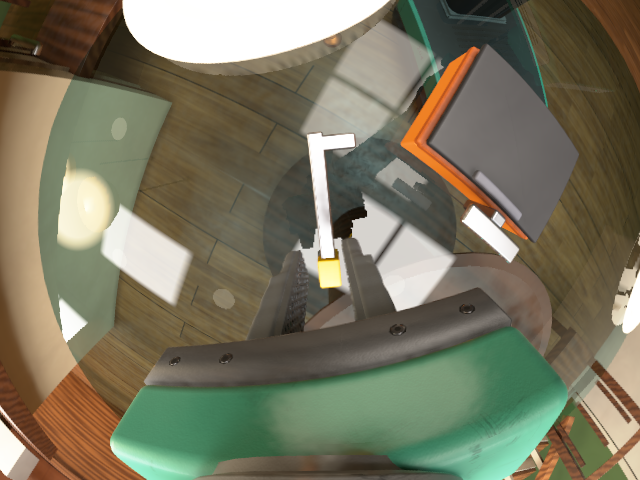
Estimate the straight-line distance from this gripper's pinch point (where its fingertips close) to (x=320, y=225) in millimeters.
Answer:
32

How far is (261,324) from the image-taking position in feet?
0.334

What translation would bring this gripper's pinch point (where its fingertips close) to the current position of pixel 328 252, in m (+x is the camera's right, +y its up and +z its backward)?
(0.003, 0.004, -0.026)

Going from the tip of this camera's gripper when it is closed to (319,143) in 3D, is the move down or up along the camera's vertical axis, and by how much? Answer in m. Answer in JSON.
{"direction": "up", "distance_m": 0.086}

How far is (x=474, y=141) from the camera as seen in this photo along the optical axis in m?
0.131

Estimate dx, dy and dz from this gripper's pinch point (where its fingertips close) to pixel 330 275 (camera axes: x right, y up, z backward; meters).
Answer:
(0.005, -0.015, -0.026)

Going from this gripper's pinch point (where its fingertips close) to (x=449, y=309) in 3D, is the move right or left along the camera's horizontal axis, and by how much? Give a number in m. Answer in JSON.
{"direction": "right", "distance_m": 0.033}

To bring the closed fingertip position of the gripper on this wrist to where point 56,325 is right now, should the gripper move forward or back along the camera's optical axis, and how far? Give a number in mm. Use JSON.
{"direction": "forward", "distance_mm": 446}

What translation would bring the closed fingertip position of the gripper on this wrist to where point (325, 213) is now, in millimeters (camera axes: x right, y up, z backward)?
(1, 35, -16)

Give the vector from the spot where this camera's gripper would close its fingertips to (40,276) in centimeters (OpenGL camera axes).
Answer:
(-93.2, -10.7, -31.1)

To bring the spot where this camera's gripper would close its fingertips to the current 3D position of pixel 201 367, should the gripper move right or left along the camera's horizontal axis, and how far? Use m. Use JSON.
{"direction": "left", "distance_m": 0.039}

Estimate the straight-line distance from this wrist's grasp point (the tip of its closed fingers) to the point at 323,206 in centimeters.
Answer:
4.2

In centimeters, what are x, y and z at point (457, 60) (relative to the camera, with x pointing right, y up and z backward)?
(10.4, 13.6, -14.4)

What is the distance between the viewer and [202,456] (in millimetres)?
36

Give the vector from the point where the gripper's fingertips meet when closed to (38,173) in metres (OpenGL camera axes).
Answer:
(-0.742, 0.189, -0.189)

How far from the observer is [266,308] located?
11.5cm

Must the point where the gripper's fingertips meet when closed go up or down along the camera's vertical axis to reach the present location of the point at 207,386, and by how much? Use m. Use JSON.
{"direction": "down", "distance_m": 0.026}

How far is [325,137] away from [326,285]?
0.118m
